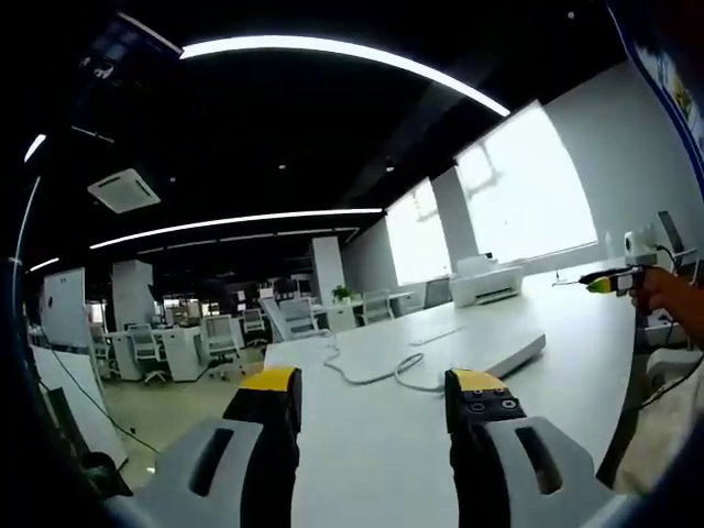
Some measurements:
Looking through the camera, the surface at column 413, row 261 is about 15 feet away.
